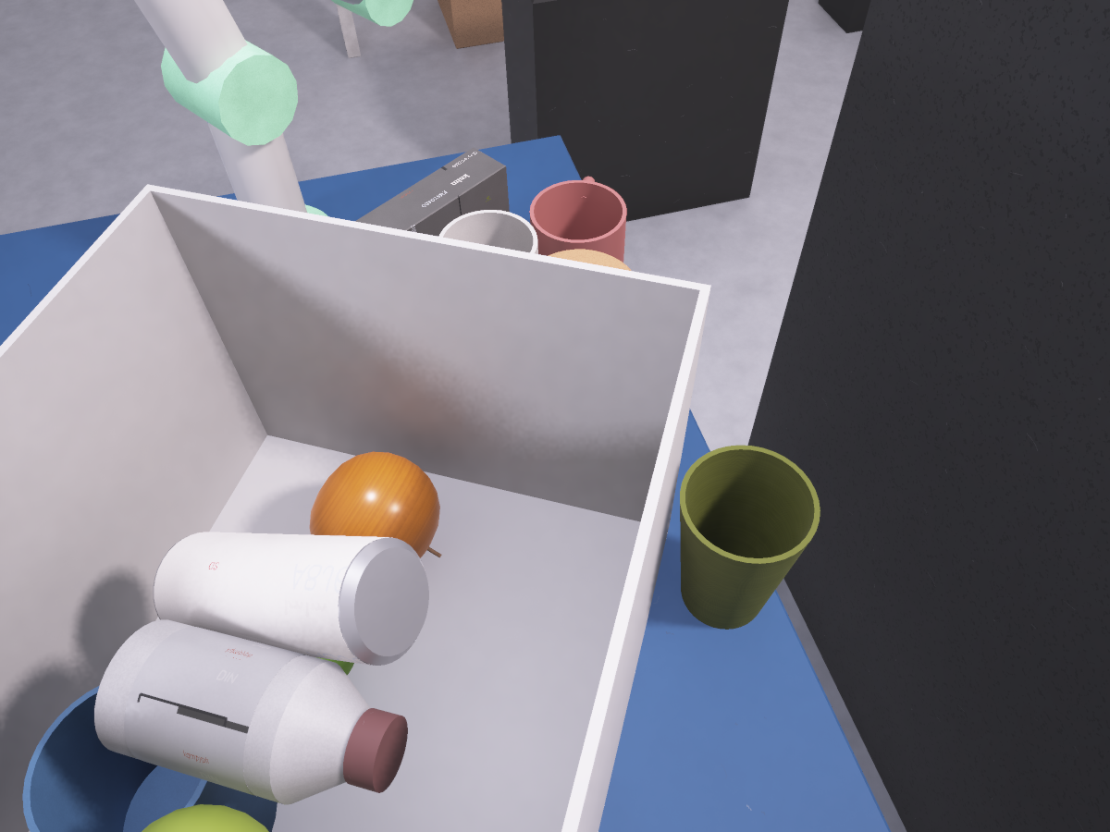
farther from lens, the can at (299,592) or the cup at (745,522): cup
direct distance the bottle at (244,715)–point (601,472) (inches): 10.5
distance camera to point (601,472) (inches): 21.2
the bottle at (244,715) depth from viewpoint (inches): 13.1
point (168,787) depth estimate (inches): 18.5
camera-to-point (70,76) distance (inches): 93.4
distance from point (113,789) to the cup at (745,522) (inches): 14.9
